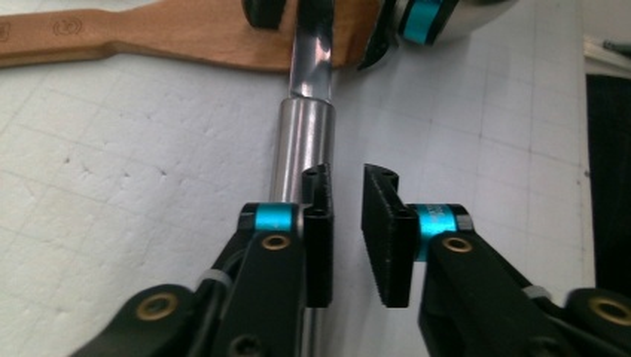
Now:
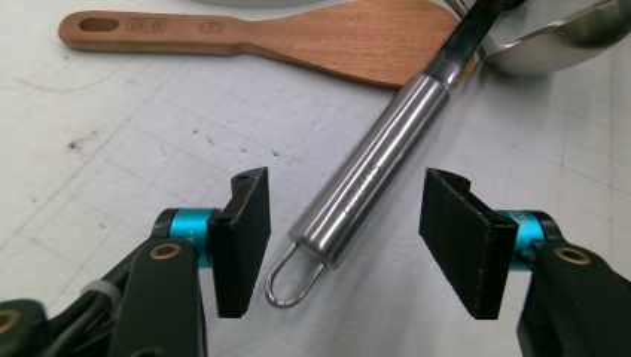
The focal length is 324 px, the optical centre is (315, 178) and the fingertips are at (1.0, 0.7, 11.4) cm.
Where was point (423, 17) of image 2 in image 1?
out of view
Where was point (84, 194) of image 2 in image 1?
out of view
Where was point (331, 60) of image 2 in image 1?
[217, 49]
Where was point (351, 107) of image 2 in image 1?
[247, 102]
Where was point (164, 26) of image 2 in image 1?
[7, 32]
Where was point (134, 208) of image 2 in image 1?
[1, 266]
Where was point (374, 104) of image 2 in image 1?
[273, 95]
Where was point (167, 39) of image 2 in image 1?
[12, 50]
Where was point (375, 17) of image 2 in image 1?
out of view
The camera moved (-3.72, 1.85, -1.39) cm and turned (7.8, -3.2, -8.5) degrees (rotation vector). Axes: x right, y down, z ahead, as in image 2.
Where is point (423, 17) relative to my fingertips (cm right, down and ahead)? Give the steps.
Match in image 1: out of view, so can't triangulate
Depth ≈ 19.4 cm
Right of the camera = (x - centre x) * depth / focal length = (423 - 315) * 19.4 / 324 = 6.5 cm
Down from the camera = (y - centre y) * depth / focal length = (17 - 178) * 19.4 / 324 = -9.6 cm
Offset = (right, down, depth) - fingertips = (6.5, -9.6, 19.4) - (1.0, 0.7, 11.4) = (5.5, -10.3, 8.0) cm
Is that point where the fingertips would close? no
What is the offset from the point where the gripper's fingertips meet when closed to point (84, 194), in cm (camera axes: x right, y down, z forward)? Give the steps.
Match in image 1: out of view, so can't triangulate
Depth ≈ 13.3 cm
Right of the camera = (x - centre x) * depth / focal length = (84 - 315) * 13.3 / 324 = -9.5 cm
Down from the camera = (y - centre y) * depth / focal length = (194 - 178) * 13.3 / 324 = 0.7 cm
Offset = (right, down, depth) - fingertips = (-9.5, 0.7, 13.3) - (1.0, 0.7, 11.4) = (-10.5, 0.0, 1.9) cm
Is that point where the fingertips would close? no
